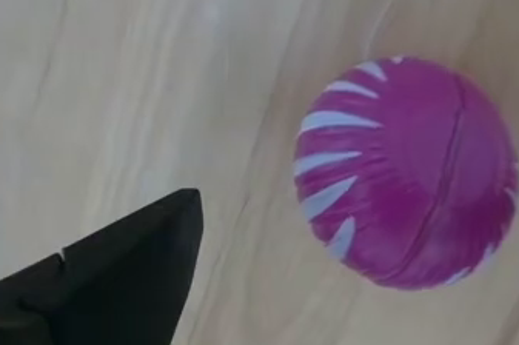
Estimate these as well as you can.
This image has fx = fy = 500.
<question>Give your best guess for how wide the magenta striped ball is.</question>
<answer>2.0 in, roughly.</answer>
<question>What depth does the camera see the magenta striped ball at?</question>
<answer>Looks like 4.0 in.</answer>
